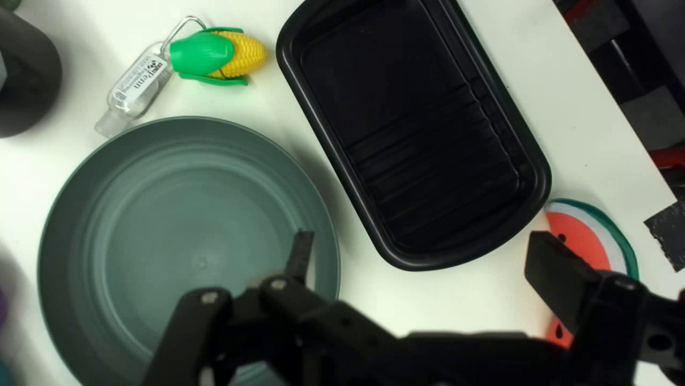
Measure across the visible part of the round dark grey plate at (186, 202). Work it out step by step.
Actual span ≈ 24.3 cm
Edge pixels: (41, 298), (310, 180)
Span in pixels = √((310 − 41)² + (298 − 180)²) = 294 px
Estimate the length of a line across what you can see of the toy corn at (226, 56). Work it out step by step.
Actual span ≈ 7.6 cm
Edge pixels: (169, 56), (266, 56)
Span in pixels = 266 − 169 = 97 px
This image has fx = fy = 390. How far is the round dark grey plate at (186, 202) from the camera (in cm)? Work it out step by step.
Depth = focal length × actual span ÷ span in pixels = 390 × 24.3 ÷ 294 = 32.2 cm
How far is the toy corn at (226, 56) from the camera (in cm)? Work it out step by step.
Depth = focal length × actual span ÷ span in pixels = 390 × 7.6 ÷ 97 = 30.6 cm
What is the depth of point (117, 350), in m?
0.34
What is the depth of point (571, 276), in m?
0.13
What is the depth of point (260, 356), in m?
0.12
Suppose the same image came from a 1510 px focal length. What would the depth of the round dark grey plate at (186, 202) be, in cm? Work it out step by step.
Depth = focal length × actual span ÷ span in pixels = 1510 × 24.3 ÷ 294 = 124.8 cm
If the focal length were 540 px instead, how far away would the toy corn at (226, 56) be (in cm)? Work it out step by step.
Depth = focal length × actual span ÷ span in pixels = 540 × 7.6 ÷ 97 = 42.3 cm
